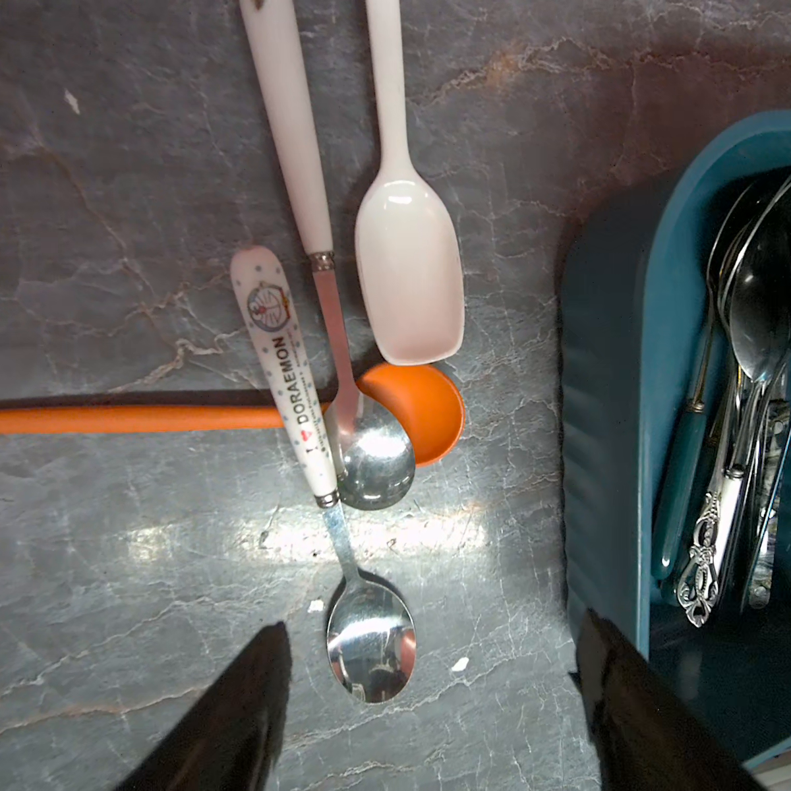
Operator: Left of the end effector or right of it, where's the orange spoon at pixel column 83, row 416? Reply in plain English.
Robot: Looks like left.
Operator: Left of the end effector or right of it, where's the white plastic spoon at pixel column 407, row 287? Reply in plain English.
Robot: Looks like left.
Operator: Left of the end effector or right of it, where's the white-handled metal spoon at pixel column 378, row 459? Reply in plain English.
Robot: Looks like left.
Operator: Left of the end effector or right of it, where's the Doraemon-handled metal spoon at pixel column 370, row 651? Reply in plain English.
Robot: Looks like left.
Operator: How much reach is still needed along the approach axis to get level with the white-handled metal spoon at pixel column 378, row 459? Reply in plain English.
Robot: 7.7cm.
